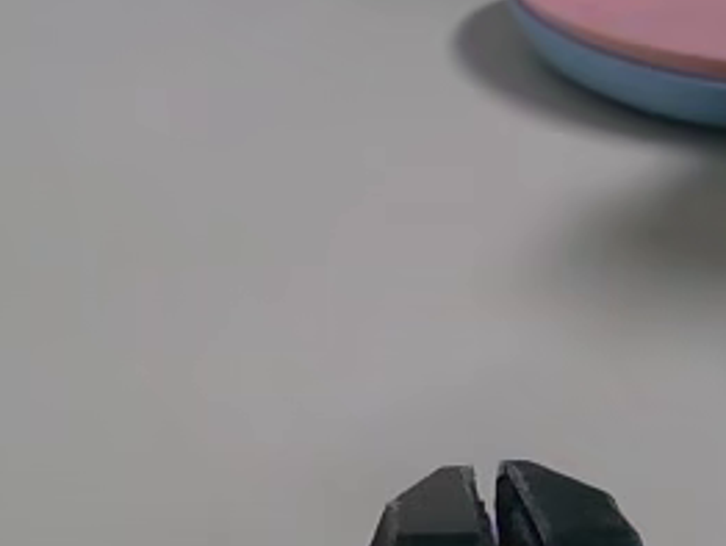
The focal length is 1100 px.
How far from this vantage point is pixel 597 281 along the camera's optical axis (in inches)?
12.15

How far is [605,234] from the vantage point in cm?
33.0

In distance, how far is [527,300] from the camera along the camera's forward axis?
0.300m

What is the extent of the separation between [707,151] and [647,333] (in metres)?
0.121

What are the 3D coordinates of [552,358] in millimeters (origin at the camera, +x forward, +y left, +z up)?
(277, -48, -22)

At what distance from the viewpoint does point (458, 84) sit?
1.392ft

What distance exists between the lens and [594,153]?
378 millimetres

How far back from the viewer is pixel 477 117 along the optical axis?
400mm

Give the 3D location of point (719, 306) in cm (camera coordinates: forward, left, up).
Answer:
(29.9, -9.8, -0.9)

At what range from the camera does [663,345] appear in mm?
283

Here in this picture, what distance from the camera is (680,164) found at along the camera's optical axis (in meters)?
0.372

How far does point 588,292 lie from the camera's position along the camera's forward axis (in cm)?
30.3

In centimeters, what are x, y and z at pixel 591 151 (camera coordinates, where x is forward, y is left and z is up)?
(37.8, -7.8, 4.1)
